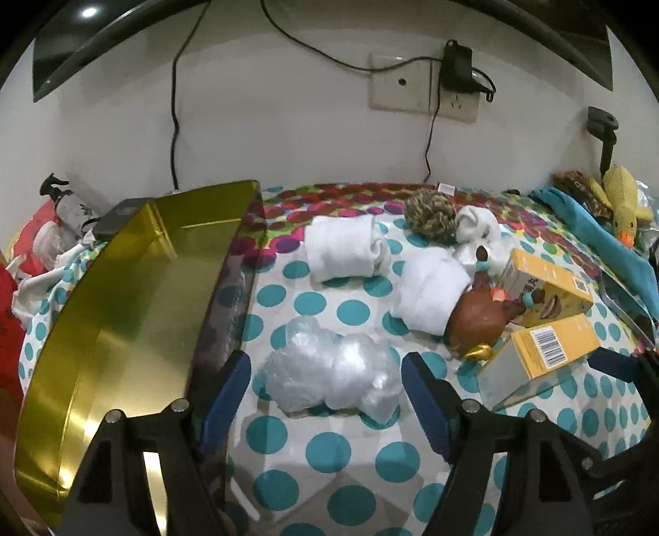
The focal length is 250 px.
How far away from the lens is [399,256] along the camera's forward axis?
0.755 feet

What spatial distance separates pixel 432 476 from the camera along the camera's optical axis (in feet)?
0.33

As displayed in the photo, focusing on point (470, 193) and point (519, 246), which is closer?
point (519, 246)

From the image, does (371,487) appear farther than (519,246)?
No

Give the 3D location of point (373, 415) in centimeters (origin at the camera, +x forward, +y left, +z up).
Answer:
(12.0, -2.6, -7.0)

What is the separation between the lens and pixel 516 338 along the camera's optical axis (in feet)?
0.34

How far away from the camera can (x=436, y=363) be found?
15.1cm

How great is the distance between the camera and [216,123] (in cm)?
28.2

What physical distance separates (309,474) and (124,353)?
0.17 meters

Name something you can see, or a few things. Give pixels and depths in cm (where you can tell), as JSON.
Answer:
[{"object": "wall socket", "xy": [424, 86], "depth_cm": 24.8}, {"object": "rope ball", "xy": [430, 214]}, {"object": "crumpled clear plastic bag", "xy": [329, 367]}, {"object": "yellow duck toy", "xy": [621, 205]}, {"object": "gold box", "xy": [123, 313], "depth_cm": 18.2}]

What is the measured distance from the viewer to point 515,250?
0.504 feet

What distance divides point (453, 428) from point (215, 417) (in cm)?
7.8

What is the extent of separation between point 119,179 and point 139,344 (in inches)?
13.90

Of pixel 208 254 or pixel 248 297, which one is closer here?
pixel 248 297

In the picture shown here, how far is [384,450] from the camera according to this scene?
0.11m

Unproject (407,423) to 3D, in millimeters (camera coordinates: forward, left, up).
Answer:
(125, -48, -80)

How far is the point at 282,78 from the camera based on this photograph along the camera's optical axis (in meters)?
0.25

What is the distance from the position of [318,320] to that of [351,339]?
0.06 m
